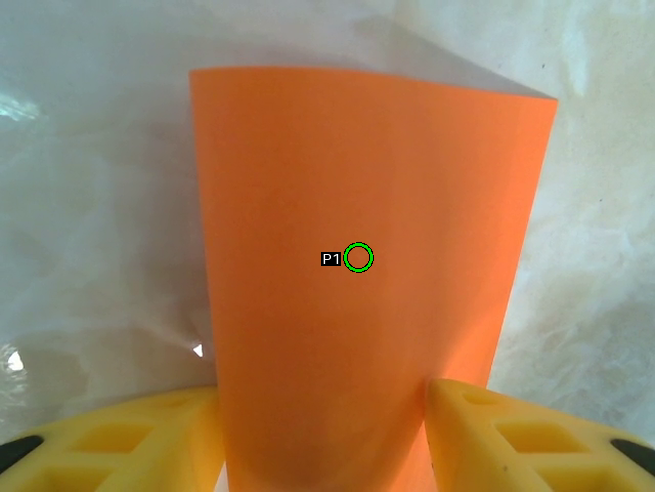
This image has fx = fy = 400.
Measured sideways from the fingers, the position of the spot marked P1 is 7 millimeters to the right.
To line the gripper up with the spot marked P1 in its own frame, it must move 34 millimeters up.
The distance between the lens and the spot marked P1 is 83 millimeters.
